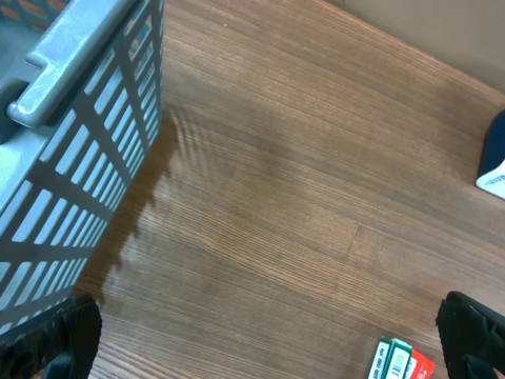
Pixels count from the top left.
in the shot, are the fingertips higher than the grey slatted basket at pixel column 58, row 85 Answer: No.
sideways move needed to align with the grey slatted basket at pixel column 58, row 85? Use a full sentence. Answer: The lateral shift required before the jaws line up with the grey slatted basket is 6.7 centimetres to the left.
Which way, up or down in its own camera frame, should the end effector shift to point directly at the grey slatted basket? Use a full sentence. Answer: In the wrist camera image, pointing straight at the grey slatted basket requires the gripper to move up.
